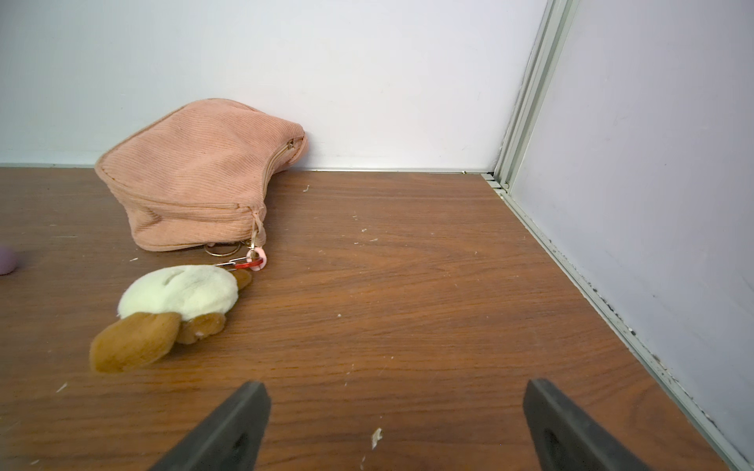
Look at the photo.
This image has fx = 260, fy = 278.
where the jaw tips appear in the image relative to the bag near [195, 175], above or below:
below
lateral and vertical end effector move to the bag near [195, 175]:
0.215 m left / 0.015 m up
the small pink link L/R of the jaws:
left
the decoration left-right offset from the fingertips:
0.163 m left
